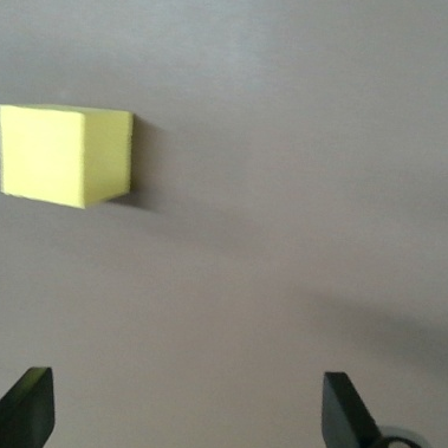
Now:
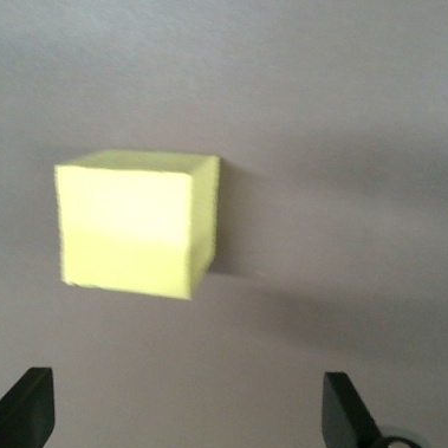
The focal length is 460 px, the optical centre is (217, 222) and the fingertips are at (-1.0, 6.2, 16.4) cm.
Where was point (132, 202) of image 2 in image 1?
[46, 133]
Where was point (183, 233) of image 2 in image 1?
[79, 157]
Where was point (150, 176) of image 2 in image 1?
[58, 114]
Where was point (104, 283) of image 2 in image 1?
[28, 194]
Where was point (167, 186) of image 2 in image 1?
[68, 121]
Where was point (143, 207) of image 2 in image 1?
[53, 137]
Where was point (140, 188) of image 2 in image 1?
[51, 122]
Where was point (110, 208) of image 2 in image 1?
[32, 137]
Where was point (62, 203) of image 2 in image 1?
[1, 133]
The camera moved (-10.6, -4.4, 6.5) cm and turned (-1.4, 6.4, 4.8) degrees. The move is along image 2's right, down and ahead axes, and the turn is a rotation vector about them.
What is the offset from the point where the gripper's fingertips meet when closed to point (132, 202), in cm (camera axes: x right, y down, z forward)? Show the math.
Same point in image 1: (46, 133)
Lens distortion: small
With the camera's turn undone = (46, 133) rotated by (1.4, -6.4, -4.8) degrees = (-24, 134)
Shift in x = -24 − 132 = -156 px
Pixels from centre = -24 − 217 = -241 px
Depth = (focal length × move right − pixels from centre × move ahead) ÷ shift = (460 × (-10.6) − (-241) × 6.5) ÷ (-156) = (-4876 − (-1566.5)) ÷ (-156) = -3309.5 ÷ (-156) = 21.2 cm
Right of the camera = (x − centre x) × depth ÷ focal length = (132 − 217) × 21.2 ÷ 460 = -3.9 cm
Down from the camera = (y − centre y) × depth ÷ focal length = (202 − 222) × 21.2 ÷ 460 = -0.9 cm
From the fingertips = (right, down, depth) − fingertips = (-3.9, -0.9, 21.2) − (-1.0, 6.2, 16.4) = (-2.9, -7.1, 4.8) cm
Between the fingers? no
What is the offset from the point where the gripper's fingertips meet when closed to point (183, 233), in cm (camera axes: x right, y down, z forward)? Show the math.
Same point in image 1: (79, 157)
Lens distortion: small
With the camera's turn undone = (79, 157) rotated by (1.4, -6.4, -4.8) degrees = (14, 157)
Shift in x = 14 − 183 = -169 px
Pixels from centre = 14 − 217 = -203 px
Depth = (focal length × move right − pixels from centre × move ahead) ÷ shift = (460 × (-10.6) − (-203) × 6.5) ÷ (-169) = (-4876 − (-1319.5)) ÷ (-169) = -3556.5 ÷ (-169) = 21.0 cm
Right of the camera = (x − centre x) × depth ÷ focal length = (183 − 217) × 21.0 ÷ 460 = -1.6 cm
Down from the camera = (y − centre y) × depth ÷ focal length = (233 − 222) × 21.0 ÷ 460 = 0.5 cm
From the fingertips = (right, down, depth) − fingertips = (-1.6, 0.5, 21.0) − (-1.0, 6.2, 16.4) = (-0.6, -5.7, 4.6) cm
Between the fingers? no
